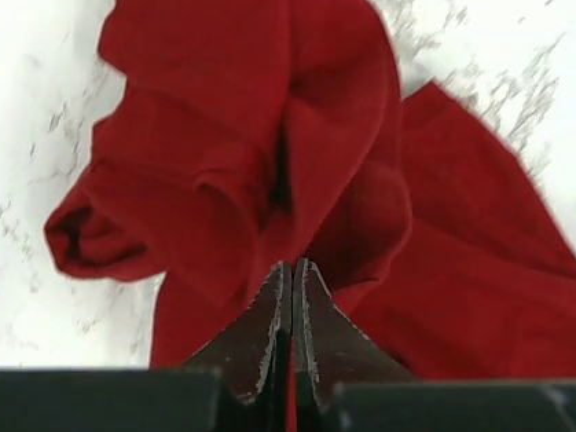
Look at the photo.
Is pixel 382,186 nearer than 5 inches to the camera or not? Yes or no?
No.
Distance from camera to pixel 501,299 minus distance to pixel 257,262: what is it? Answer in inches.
1.9 inches.
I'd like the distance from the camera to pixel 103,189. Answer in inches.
11.0 inches.
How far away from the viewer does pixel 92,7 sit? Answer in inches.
13.3 inches.
